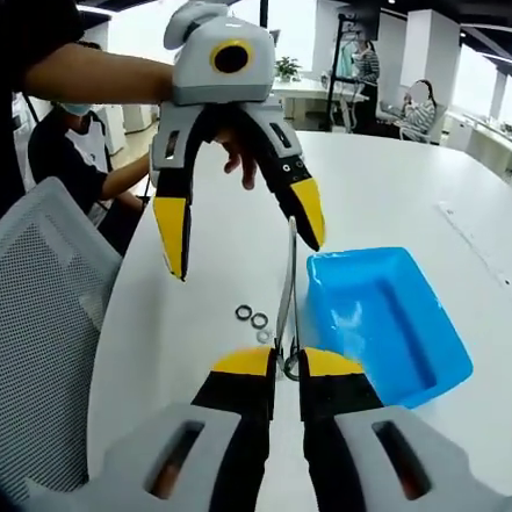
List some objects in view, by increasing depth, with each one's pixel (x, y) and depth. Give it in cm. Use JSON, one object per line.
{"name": "black ring", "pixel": [243, 312], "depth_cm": 25.0}
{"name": "blue plastic tray", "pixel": [375, 308], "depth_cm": 26.0}
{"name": "white cabinet", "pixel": [112, 115], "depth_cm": 228.3}
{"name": "white cabinet", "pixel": [459, 138], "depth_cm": 234.9}
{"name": "green potted plant", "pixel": [286, 67], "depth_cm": 253.5}
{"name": "white cabinet", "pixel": [136, 117], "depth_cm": 303.1}

